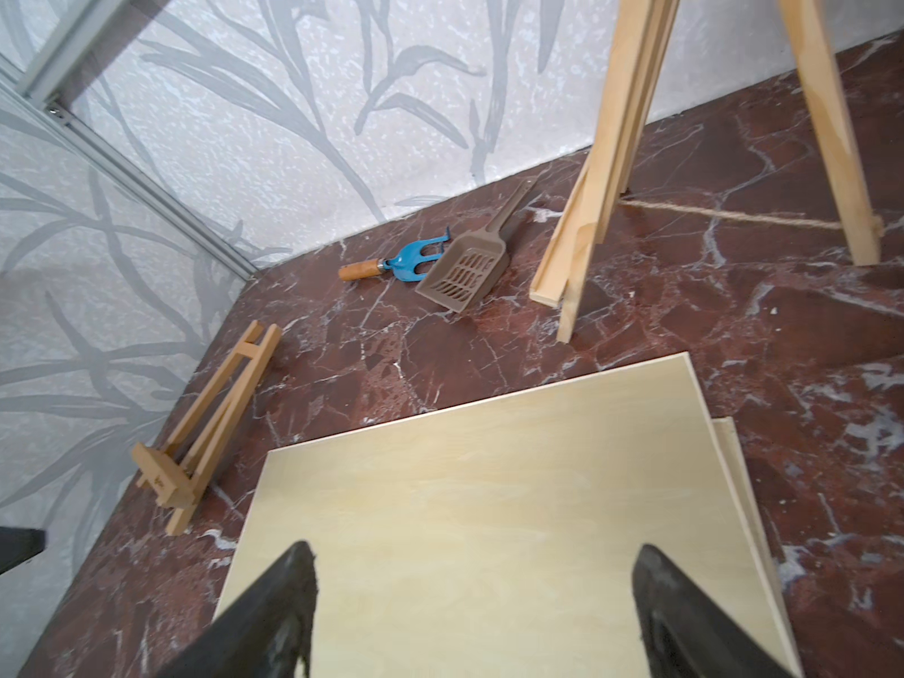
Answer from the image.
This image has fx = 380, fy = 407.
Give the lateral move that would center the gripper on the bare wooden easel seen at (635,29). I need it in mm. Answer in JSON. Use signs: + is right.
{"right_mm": 78}
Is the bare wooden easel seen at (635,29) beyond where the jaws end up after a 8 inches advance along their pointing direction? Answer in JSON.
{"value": false}
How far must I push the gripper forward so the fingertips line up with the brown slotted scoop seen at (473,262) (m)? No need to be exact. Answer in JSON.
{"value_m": 0.40}
